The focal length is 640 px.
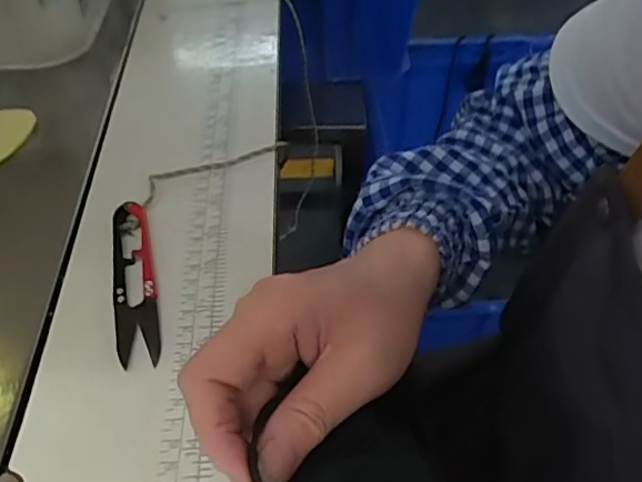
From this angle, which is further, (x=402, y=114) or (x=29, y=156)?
(x=402, y=114)

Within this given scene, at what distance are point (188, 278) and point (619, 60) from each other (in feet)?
0.829

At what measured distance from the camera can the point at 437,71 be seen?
3.986 feet

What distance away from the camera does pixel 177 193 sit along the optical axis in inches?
15.80

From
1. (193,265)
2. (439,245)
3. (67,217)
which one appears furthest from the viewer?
(67,217)

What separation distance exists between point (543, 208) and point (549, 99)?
0.067 metres

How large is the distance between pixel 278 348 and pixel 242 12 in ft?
1.294

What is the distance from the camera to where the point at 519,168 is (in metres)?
0.392

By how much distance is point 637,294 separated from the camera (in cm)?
24.7

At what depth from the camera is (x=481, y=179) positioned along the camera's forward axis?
1.204 feet

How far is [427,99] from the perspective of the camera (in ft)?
3.989

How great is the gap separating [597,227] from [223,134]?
0.248m

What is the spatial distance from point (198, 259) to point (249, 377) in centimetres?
13.7

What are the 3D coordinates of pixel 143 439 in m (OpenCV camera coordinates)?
(-0.080, 0.090, 0.288)

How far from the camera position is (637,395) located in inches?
9.55

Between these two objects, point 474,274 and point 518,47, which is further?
point 518,47

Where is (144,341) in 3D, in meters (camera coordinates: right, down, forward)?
(-0.088, 0.050, 0.319)

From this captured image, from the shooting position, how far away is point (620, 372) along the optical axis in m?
0.254

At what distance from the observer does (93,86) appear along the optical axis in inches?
20.94

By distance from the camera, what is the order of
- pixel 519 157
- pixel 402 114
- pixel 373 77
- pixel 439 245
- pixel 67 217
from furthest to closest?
pixel 402 114 > pixel 373 77 > pixel 67 217 > pixel 519 157 > pixel 439 245

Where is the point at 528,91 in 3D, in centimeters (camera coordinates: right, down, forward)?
(12.7, -9.2, 39.1)

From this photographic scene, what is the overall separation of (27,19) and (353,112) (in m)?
0.482
